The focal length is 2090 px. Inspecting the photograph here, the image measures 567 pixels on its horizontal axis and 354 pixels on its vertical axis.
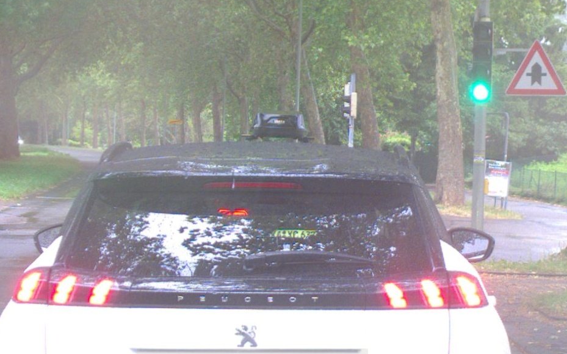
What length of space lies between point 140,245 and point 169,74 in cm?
53

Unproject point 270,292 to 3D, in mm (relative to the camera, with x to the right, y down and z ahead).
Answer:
(-39, 346, 6347)

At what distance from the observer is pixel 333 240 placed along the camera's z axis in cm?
639

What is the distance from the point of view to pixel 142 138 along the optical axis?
6.36m

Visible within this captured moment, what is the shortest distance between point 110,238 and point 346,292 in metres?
0.75

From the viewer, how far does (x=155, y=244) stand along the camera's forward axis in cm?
644

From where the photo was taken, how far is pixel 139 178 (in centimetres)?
641

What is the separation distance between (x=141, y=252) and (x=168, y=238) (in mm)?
93

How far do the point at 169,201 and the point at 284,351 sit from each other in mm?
584

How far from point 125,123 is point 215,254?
1.64 feet

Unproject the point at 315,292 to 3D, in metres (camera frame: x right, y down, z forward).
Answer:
(0.10, 0.35, 6.34)

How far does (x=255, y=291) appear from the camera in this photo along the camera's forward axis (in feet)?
20.8

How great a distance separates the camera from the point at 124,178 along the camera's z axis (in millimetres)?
6407

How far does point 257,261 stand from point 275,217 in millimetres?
151

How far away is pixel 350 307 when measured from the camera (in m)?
6.44

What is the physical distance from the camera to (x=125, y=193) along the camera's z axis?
6.59 meters

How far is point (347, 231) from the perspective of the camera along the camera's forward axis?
6369mm

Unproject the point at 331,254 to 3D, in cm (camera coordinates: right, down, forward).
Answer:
(15, 24, 639)
